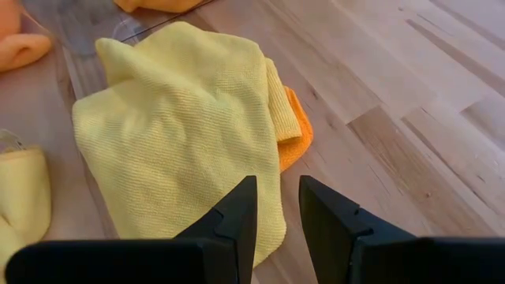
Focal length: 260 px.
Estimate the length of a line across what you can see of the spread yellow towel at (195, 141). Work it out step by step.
True size ≈ 18.9 cm
Opposite edges: (72, 108), (289, 166)
Size in the image = sqrt((289 - 72)^2 + (166 - 108)^2) = 225 px
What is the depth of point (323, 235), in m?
0.077
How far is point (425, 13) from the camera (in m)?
0.285
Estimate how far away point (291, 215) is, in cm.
20.5
